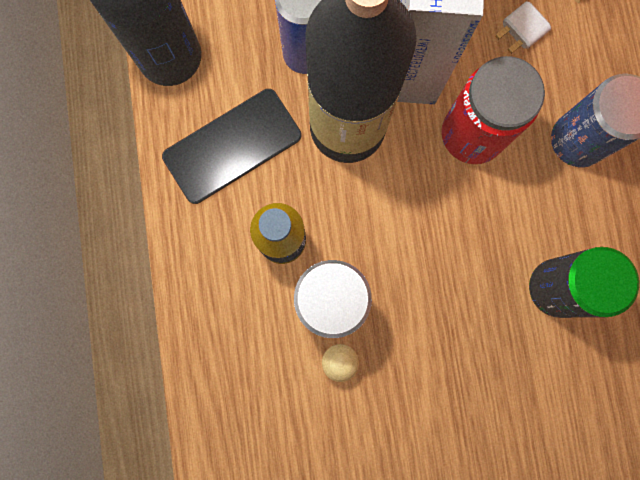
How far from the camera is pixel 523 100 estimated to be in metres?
0.594

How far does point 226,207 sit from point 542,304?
36.2cm

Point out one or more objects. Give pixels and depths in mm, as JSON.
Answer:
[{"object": "can", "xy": [599, 123], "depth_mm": 613}, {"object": "bottle", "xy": [278, 233], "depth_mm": 598}]

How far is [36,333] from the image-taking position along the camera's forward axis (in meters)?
1.091

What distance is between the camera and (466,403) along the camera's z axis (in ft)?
2.282

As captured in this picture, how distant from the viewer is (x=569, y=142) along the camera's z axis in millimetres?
684

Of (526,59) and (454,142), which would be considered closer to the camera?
(454,142)

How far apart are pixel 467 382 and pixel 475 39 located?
39.5 centimetres

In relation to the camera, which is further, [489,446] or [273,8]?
[273,8]

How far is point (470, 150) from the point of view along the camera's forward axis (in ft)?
2.222

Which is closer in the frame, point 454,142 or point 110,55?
point 454,142

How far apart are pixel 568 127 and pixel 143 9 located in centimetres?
44.3

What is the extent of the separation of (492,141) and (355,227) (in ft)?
0.586

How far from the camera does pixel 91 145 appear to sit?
1392mm

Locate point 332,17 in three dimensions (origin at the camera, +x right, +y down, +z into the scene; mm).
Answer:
(9, -162, 465)

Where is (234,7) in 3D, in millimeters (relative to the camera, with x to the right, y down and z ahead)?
(-101, -275, 752)

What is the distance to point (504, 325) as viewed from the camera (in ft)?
2.317

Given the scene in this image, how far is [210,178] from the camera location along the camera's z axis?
71.8 centimetres
